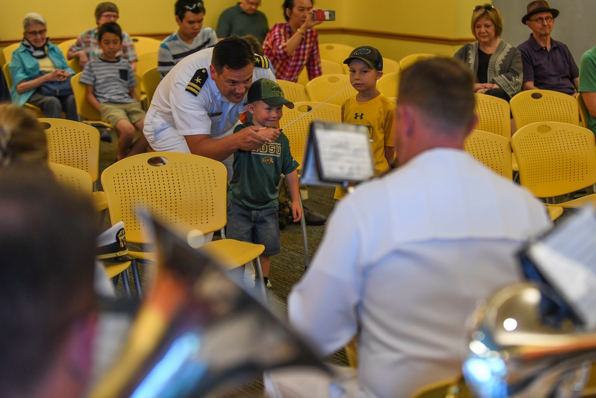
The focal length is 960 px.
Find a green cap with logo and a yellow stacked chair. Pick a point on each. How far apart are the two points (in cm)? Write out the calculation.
Green cap with logo: at (268, 93), depth ≈ 437.7 cm
Yellow stacked chair: at (174, 202), depth ≈ 429.5 cm
Difference in the image plane ≈ 65.1 cm
Depth difference = 437.7 − 429.5 = 8.2 cm
Distance = √(difference in the image plane² + depth difference²) = √(65.1² + 8.2²) = 65.6 cm
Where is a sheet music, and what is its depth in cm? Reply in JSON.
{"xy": [344, 155], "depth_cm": 291.8}
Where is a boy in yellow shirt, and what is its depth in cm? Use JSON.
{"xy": [370, 106], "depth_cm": 482.2}
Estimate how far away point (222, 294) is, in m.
2.366
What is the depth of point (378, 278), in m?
2.853
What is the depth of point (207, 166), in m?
4.310
